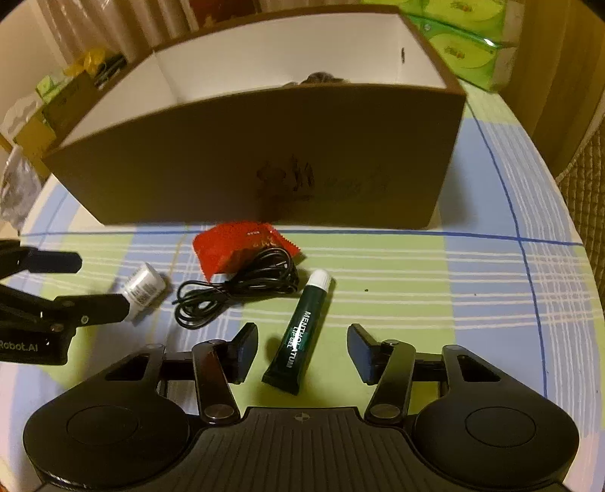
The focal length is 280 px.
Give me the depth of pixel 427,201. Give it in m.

0.171

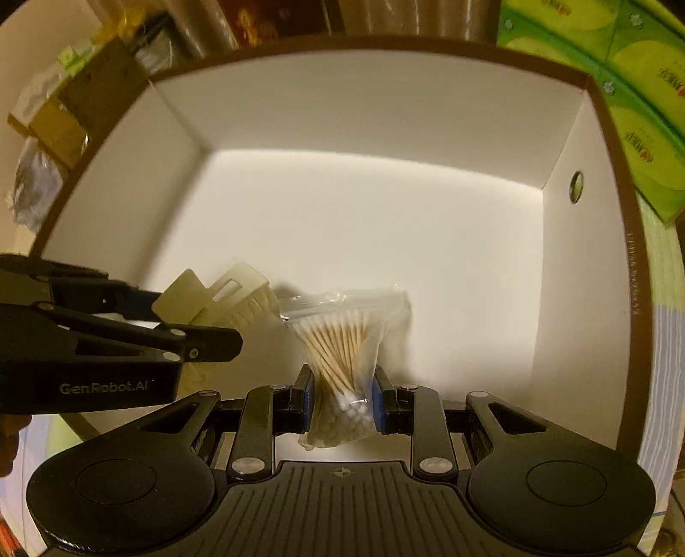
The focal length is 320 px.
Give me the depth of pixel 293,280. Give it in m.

0.213

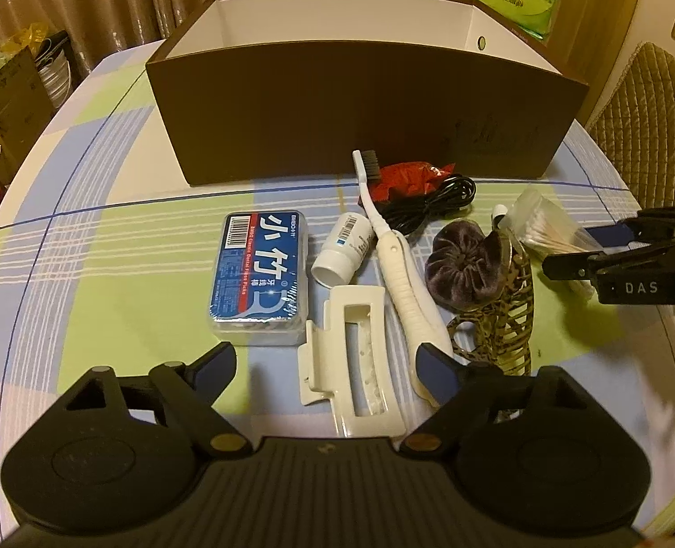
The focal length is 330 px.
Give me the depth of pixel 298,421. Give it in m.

0.171

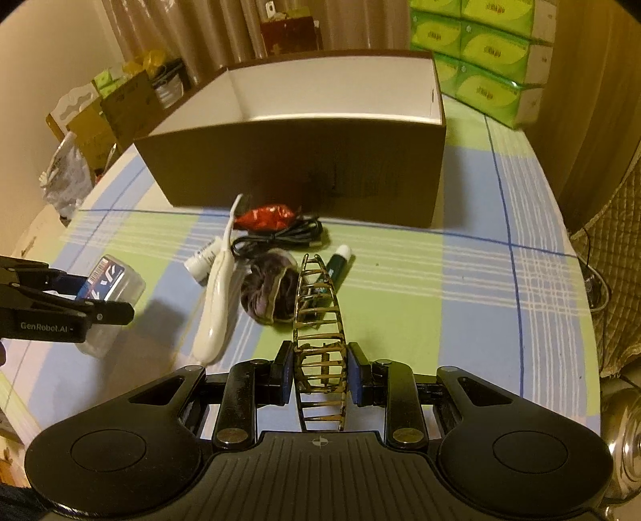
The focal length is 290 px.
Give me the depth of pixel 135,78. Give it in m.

0.900

